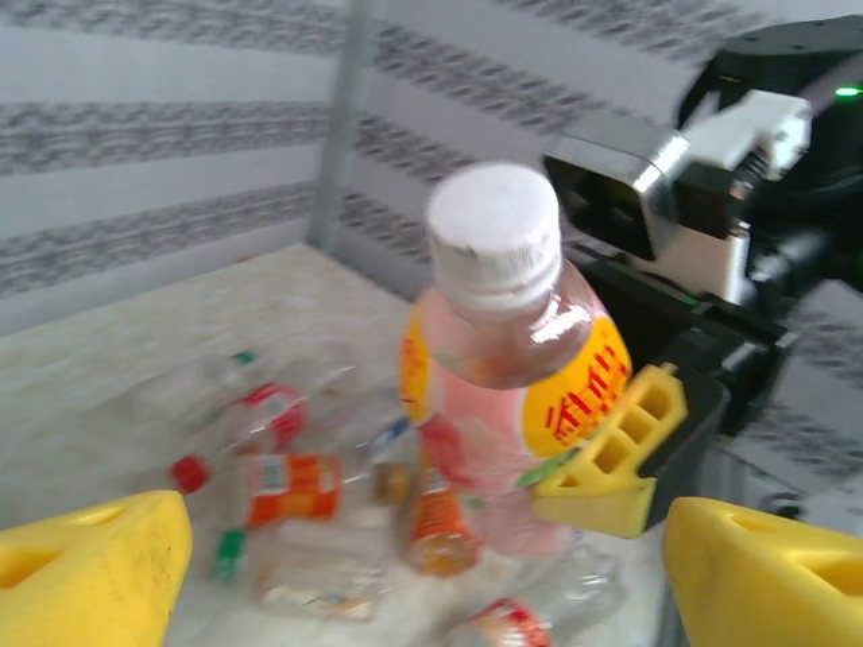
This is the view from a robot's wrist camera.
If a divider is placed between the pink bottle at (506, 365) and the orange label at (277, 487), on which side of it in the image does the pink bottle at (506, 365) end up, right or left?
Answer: Right.
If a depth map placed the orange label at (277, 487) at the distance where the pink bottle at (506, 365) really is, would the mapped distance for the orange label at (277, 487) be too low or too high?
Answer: Too low.
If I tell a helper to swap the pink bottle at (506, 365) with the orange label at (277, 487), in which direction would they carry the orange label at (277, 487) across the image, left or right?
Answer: Right.
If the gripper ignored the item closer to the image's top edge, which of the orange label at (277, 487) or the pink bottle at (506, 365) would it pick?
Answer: The orange label.
